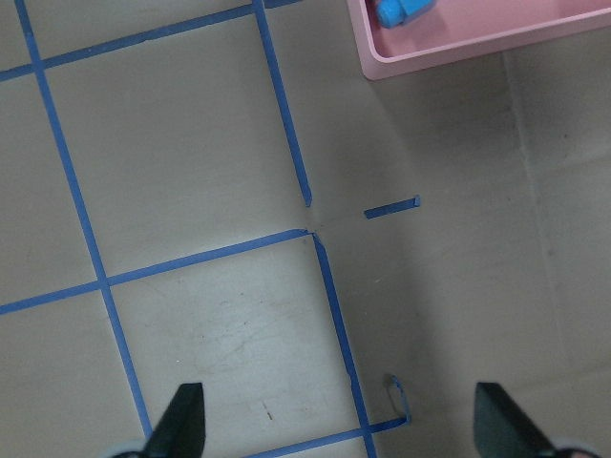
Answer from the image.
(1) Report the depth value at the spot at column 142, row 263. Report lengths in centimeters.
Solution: 48.4 cm
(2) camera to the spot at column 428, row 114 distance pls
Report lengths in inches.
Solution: 18.6 in
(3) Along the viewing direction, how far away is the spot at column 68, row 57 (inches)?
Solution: 18.2 in
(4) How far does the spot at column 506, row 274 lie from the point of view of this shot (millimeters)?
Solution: 488 mm
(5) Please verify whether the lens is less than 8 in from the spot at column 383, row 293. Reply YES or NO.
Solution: NO
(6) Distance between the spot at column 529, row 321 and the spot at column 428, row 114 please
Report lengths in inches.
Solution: 10.0 in
